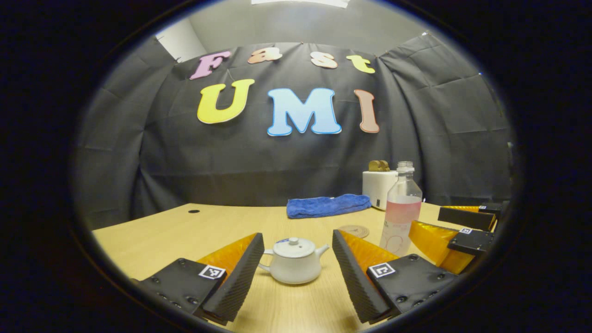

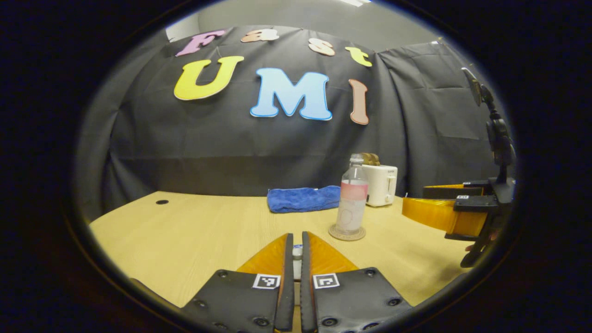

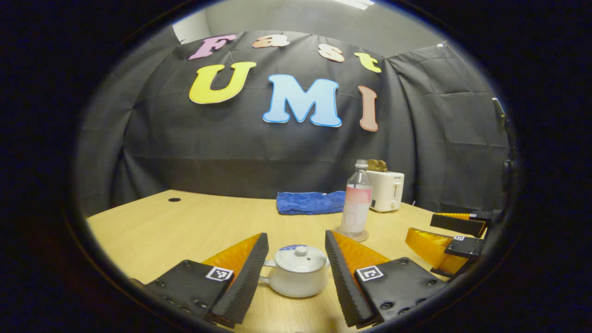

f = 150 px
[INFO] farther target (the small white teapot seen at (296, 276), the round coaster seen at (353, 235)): The round coaster
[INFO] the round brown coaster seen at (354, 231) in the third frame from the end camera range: 35.1 centimeters
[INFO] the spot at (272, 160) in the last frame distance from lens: 65.2 centimeters
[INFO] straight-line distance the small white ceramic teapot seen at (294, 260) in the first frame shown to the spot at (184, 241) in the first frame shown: 30.6 centimeters
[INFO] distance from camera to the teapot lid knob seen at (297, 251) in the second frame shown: 10.2 centimeters
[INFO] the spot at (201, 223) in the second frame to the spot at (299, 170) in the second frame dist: 46.7 centimeters
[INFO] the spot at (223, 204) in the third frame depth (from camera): 50.7 centimeters
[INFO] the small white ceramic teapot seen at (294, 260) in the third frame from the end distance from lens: 16.4 centimeters
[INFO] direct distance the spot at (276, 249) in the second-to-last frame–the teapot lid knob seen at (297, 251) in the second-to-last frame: 1.8 centimeters
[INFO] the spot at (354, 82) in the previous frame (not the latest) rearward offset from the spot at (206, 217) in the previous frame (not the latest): 36.3 centimeters
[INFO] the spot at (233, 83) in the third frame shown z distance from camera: 59.2 centimeters
